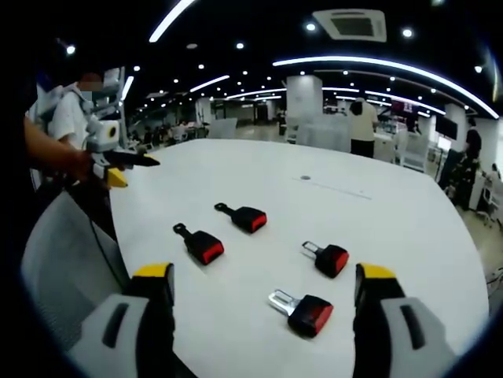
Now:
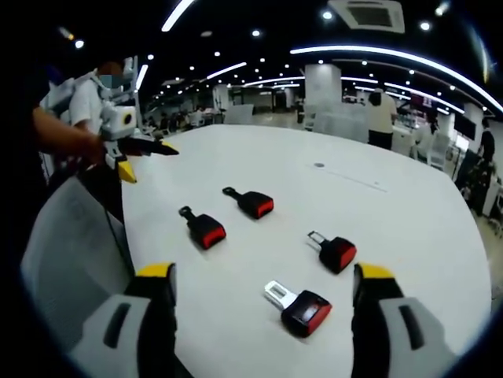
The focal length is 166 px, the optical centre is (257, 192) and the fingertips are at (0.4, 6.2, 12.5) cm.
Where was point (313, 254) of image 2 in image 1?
[309, 262]
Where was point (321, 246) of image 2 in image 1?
[315, 255]
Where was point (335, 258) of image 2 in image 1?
[330, 264]
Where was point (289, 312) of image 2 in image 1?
[295, 316]
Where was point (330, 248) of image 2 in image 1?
[324, 255]
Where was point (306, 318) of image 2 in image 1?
[312, 320]
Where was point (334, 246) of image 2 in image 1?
[328, 254]
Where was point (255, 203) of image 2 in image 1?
[248, 218]
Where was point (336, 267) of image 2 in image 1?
[332, 272]
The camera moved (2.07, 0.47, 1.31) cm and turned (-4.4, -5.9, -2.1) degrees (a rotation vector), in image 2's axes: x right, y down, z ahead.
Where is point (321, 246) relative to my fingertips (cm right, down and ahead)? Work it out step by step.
In image 1: (315, 255)
Lens distortion: small
With the camera's turn undone = (315, 255) rotated by (4.4, 5.9, 2.1) degrees = (331, 245)
Parallax in x = 331 - 321 = 10 px
Pixels from centre = 331 - 257 = 74 px
Depth = (focal length * move right - pixels from centre * move ahead) / parallax = (166 * 2.07 - 74 * 1.31) / 10 = (343.62 - 96.94) / 10 = 246.68 / 10 = 24.7 cm
Right of the camera ≈ 10.3 cm
Down from the camera ≈ 8.9 cm
Offset = (right, down, depth) - fingertips = (10.3, 8.9, 24.7) - (0.4, 6.2, 12.5) = (9.9, 2.7, 12.2) cm
Between the fingers? no
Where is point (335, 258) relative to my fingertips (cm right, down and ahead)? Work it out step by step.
In image 1: (330, 264)
Lens distortion: noticeable, but triangulation still works here
With the camera's turn undone = (330, 264) rotated by (4.4, 5.9, 2.1) degrees = (346, 255)
Parallax in x = 346 - 335 = 11 px
Pixels from centre = 346 - 257 = 89 px
Depth = (focal length * move right - pixels from centre * move ahead) / parallax = (166 * 2.07 - 89 * 1.31) / 11 = (343.62 - 116.59) / 11 = 227.03 / 11 = 20.6 cm
Right of the camera ≈ 11.1 cm
Down from the camera ≈ 9.5 cm
Offset = (right, down, depth) - fingertips = (11.1, 9.5, 20.6) - (0.4, 6.2, 12.5) = (10.7, 3.3, 8.1) cm
Between the fingers? no
